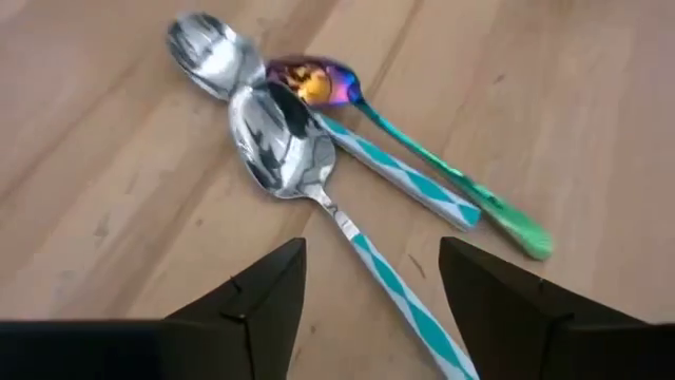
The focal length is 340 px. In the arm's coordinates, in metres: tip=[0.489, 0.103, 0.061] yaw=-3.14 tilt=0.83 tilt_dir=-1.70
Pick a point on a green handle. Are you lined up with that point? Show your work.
Green handle: at (485, 206)
Spot straight below the gripper: (347, 280)
Offset right in the picture ≈ 0.068 m
Offset up in the picture ≈ 0.037 m
Picture right, in the arm's axes = (cos(yaw), sin(yaw)) = (cos(-3.14), sin(-3.14)) = (-1.000, -0.002)
Picture up, in the arm's axes = (-sin(yaw), cos(yaw)) = (0.002, -1.000)
Move = offset right * picture right + offset up * picture up = 0.068 * (-1.000, -0.002) + 0.037 * (0.002, -1.000) = (-0.068, -0.037) m
Goal = tip + move = (0.489, 0.103) + (-0.068, -0.037) = (0.421, 0.066) m
Distance to move = sqrt((-0.068)^2 + (-0.037)^2) = 0.077 m
Lined up (within 0.02 m)? 0.077 >= 0.02, so no
